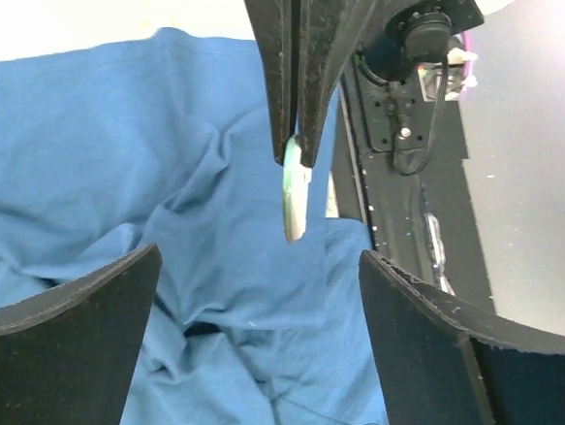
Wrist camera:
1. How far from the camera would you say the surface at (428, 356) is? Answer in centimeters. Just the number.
8.4
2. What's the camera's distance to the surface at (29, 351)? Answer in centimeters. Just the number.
7.1
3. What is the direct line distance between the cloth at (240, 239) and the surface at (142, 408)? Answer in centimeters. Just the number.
15.9
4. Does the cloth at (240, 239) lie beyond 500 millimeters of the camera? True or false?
false
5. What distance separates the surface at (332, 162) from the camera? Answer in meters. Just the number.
0.391
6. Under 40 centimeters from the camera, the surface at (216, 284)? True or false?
true
